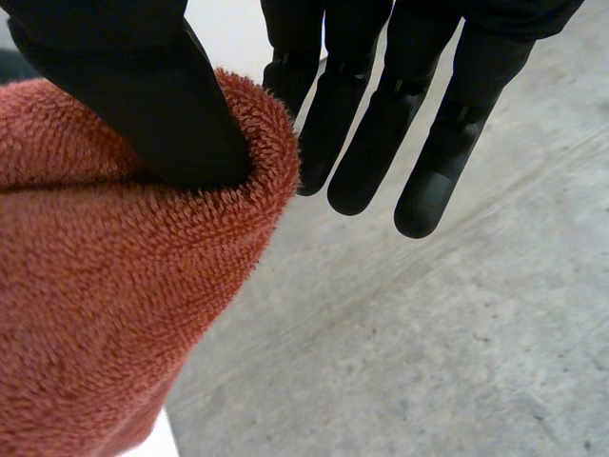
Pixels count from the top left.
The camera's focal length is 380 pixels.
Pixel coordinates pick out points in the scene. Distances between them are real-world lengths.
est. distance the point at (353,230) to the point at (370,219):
4 cm.
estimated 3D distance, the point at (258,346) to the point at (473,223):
47 cm.
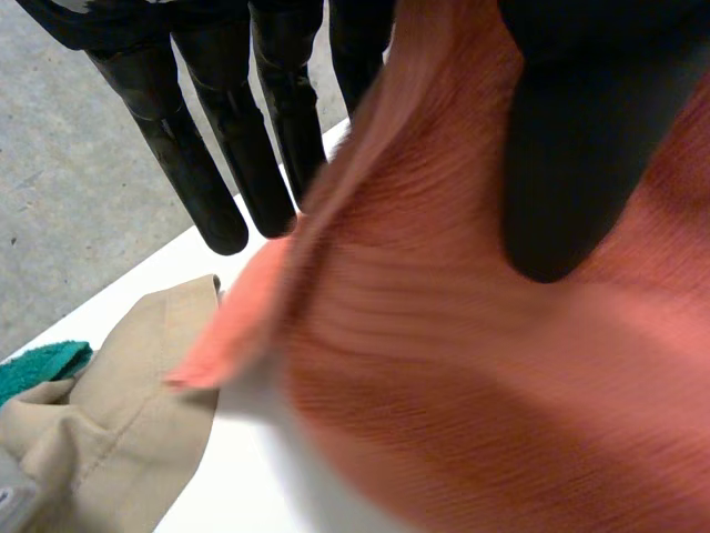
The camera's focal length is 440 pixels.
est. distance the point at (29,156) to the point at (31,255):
11 cm.
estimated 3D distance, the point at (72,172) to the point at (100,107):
8 cm.
